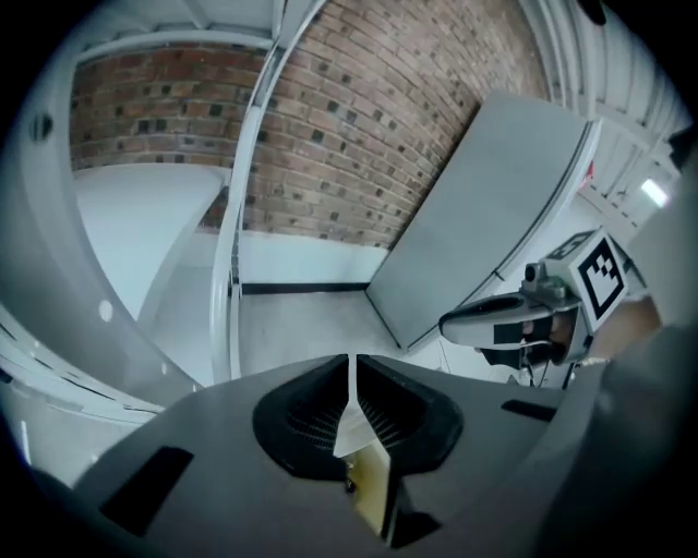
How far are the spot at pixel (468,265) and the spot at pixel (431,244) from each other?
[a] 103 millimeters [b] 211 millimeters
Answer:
[b]
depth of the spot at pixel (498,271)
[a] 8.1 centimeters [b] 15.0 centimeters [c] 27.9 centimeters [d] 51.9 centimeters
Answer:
[d]
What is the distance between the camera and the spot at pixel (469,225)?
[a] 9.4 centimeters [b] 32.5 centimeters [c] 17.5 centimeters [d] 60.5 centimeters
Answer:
[d]
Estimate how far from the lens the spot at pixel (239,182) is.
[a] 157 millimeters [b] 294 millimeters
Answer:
[b]
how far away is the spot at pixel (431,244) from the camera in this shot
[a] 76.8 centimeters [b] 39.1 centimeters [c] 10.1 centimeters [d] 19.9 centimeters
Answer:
[a]
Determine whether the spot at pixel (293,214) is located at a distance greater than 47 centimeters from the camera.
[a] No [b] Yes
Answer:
[b]
